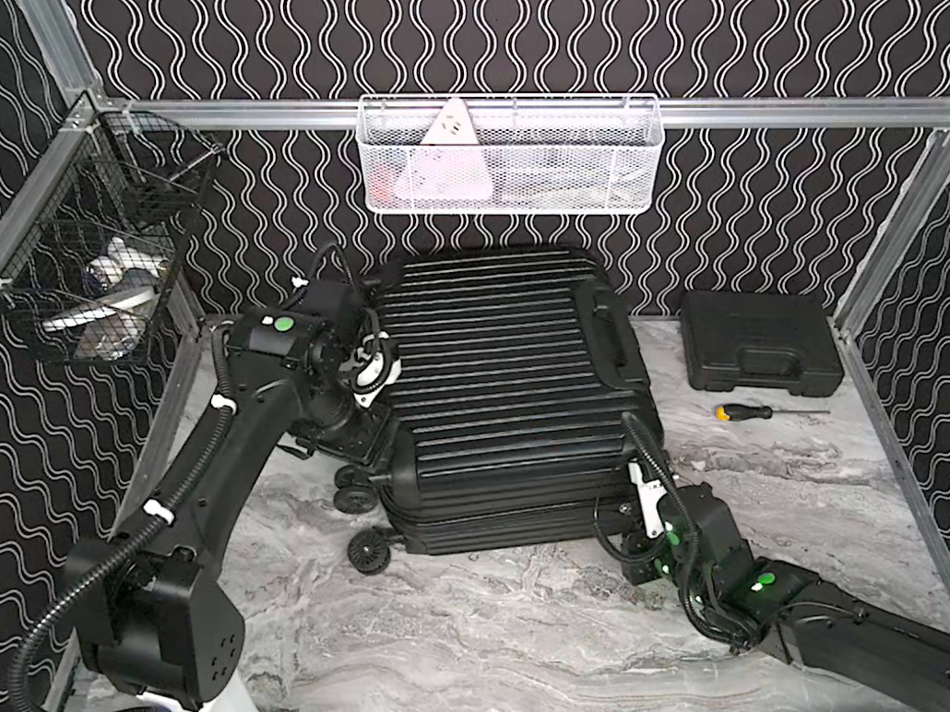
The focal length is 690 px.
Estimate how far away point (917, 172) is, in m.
1.030
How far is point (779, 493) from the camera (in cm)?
100.6
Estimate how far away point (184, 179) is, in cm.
93.7
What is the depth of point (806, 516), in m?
0.988
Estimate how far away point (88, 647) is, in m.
0.472
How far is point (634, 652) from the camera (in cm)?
86.9
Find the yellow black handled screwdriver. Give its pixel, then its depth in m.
(724, 410), 1.079 m
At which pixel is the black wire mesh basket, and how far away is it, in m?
(89, 270), 0.856 m
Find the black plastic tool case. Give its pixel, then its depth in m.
(774, 341), 1.126 m
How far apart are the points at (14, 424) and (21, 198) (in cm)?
26.5
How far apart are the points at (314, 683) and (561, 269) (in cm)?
64.4
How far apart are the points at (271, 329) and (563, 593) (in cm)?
54.4
